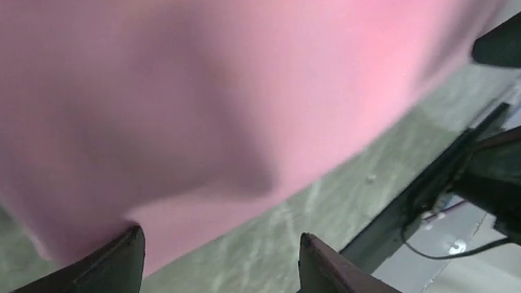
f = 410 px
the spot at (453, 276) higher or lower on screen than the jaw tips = lower
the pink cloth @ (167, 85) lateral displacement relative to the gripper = 1.7 centimeters left
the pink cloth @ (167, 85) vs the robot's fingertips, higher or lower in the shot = higher
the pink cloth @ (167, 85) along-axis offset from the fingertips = 3.2 centimeters
